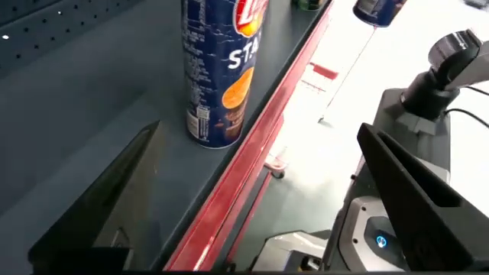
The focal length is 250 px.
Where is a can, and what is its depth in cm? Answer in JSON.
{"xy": [221, 22], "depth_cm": 17.2}
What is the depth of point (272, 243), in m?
1.003
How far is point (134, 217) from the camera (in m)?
0.091
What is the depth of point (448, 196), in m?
0.082
